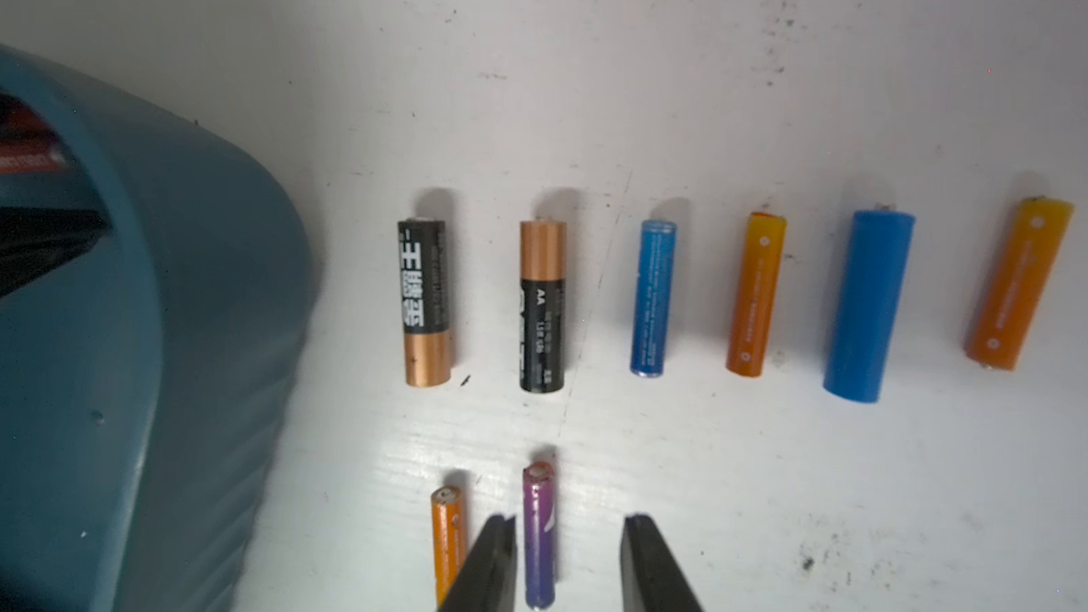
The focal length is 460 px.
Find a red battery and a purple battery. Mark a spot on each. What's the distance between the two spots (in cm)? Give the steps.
Red battery: at (12, 159), depth ≈ 13.8 cm
Purple battery: at (539, 535), depth ≈ 15.0 cm
Offset across the image ≈ 19.3 cm
Depth offset = 15.0 - 13.8 = 1.2 cm
Straight-line distance = √(offset across the image² + depth offset²) = √(19.3² + 1.2²) = 19.3 cm
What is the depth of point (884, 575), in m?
0.14
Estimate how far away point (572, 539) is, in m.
0.16
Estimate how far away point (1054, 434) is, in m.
0.13
